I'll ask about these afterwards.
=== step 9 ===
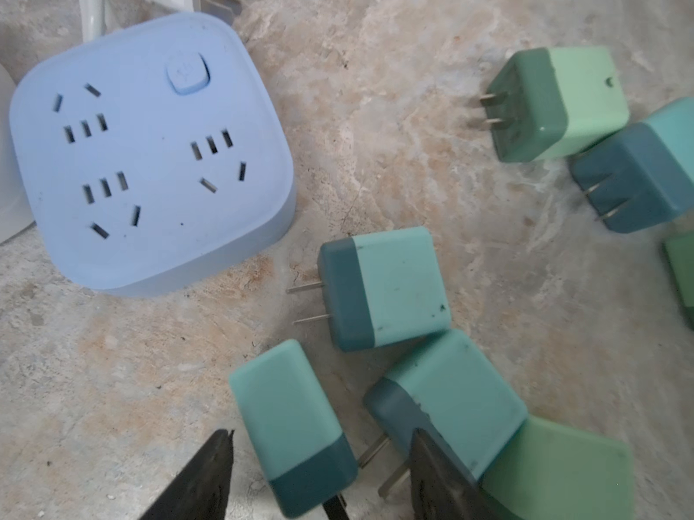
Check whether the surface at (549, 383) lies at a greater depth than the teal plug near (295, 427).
yes

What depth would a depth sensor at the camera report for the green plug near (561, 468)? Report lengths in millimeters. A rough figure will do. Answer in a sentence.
The depth of the green plug near (561, 468) is 110 millimetres.

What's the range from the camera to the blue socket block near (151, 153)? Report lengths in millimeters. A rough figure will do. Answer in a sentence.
In this image, the depth of the blue socket block near (151, 153) is roughly 107 millimetres.

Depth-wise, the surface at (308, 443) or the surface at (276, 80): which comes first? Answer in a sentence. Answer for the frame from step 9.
Comparing the surface at (308, 443) with the surface at (276, 80), the nearer to the camera is the surface at (308, 443).

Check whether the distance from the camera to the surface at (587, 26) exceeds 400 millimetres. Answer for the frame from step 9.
no

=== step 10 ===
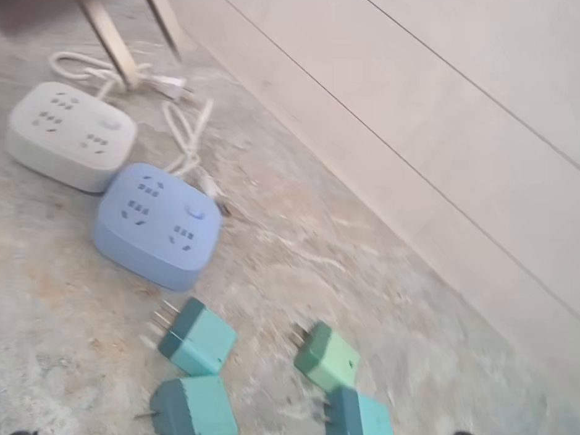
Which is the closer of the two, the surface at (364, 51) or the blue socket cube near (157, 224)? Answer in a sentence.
Weighing the surface at (364, 51) against the blue socket cube near (157, 224) for camera distance, the nearer is the blue socket cube near (157, 224).

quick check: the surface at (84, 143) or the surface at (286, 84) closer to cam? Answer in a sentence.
Looking at the surface at (84, 143) and the surface at (286, 84), what sits nearer the lens is the surface at (84, 143).

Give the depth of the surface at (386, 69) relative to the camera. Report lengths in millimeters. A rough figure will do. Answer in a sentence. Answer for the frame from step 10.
The depth of the surface at (386, 69) is 613 millimetres.

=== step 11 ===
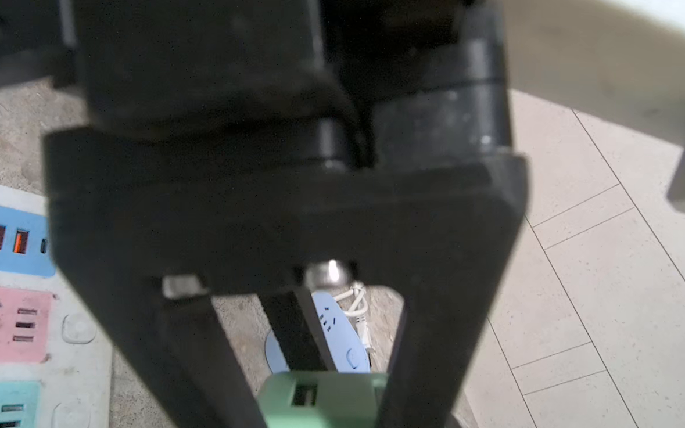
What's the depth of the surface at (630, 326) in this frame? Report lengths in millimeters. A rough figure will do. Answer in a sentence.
The distance between the lens and the surface at (630, 326) is 550 millimetres.

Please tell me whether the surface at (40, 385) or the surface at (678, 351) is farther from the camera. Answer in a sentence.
Depth comparison of the surface at (40, 385) and the surface at (678, 351): the farther is the surface at (678, 351).

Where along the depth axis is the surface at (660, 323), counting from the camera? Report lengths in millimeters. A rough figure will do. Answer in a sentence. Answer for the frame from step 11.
The distance from the camera to the surface at (660, 323) is 532 millimetres.

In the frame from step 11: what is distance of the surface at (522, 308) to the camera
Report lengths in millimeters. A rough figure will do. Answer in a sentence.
The camera depth at the surface at (522, 308) is 630 millimetres.

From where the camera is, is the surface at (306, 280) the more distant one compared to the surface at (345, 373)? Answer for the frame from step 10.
yes

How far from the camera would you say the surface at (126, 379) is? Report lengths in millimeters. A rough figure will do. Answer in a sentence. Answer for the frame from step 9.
Relative to the camera, the surface at (126, 379) sits at a depth of 114 millimetres.

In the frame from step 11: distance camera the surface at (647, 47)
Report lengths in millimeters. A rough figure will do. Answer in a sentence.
Seen from the camera, the surface at (647, 47) lies at a depth of 63 millimetres.

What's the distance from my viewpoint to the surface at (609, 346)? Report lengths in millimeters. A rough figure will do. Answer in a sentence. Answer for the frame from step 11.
Along the camera's viewing axis, the surface at (609, 346) is 559 millimetres out.

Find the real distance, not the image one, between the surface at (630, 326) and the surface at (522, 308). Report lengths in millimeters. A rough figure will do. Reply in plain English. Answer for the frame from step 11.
Straight-line distance, the surface at (630, 326) to the surface at (522, 308): 139 millimetres.

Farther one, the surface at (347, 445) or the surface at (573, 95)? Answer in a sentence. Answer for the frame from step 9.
Between the surface at (347, 445) and the surface at (573, 95), the greater distance from the camera belongs to the surface at (573, 95).

